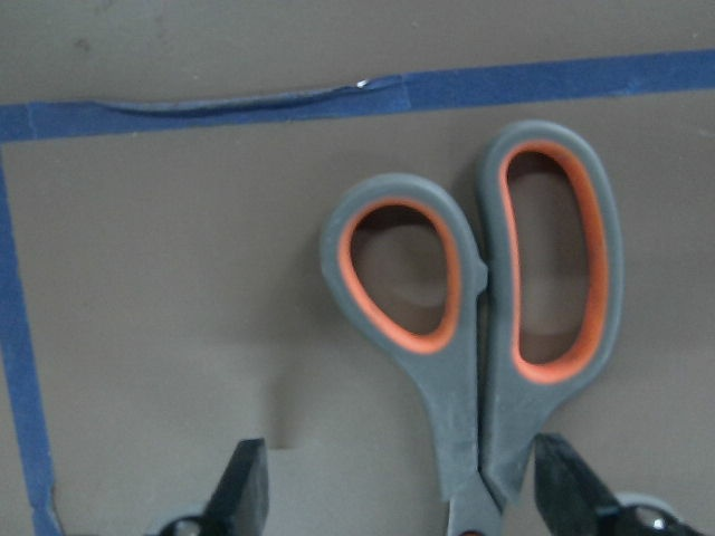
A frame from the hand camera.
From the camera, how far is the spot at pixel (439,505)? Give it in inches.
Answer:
6.3 inches
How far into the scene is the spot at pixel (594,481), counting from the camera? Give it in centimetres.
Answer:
12.0 centimetres
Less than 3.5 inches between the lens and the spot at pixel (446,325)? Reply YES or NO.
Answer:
NO
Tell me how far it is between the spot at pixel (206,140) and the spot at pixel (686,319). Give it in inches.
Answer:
5.8 inches
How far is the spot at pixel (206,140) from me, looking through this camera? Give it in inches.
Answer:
5.7 inches
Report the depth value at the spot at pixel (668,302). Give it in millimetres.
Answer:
149 millimetres
